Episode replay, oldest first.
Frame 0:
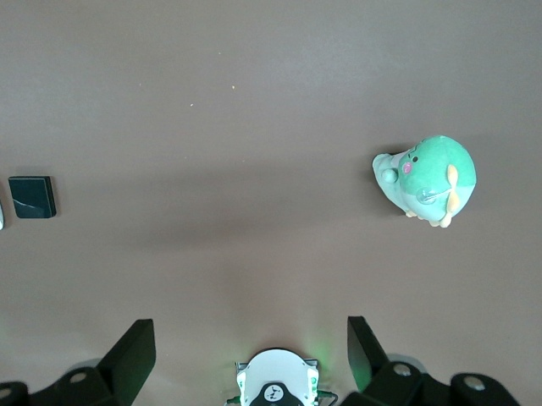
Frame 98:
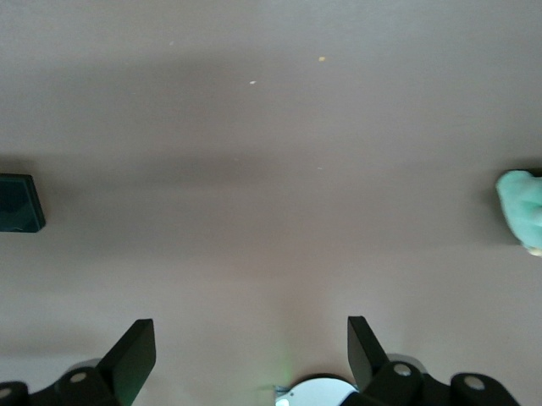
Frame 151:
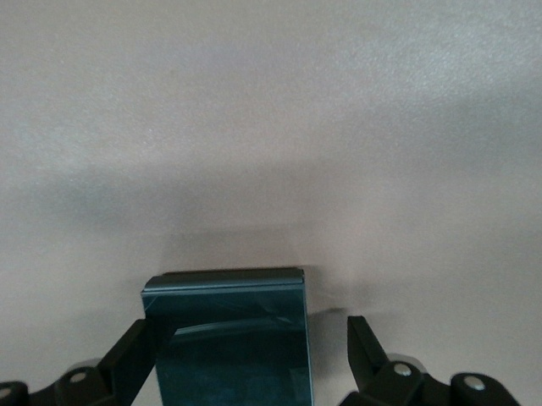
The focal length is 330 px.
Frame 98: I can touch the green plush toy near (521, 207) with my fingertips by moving 0.317m right, 0.028m up and 0.235m forward.
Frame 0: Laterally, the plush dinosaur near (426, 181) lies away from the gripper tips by 0.227m right.
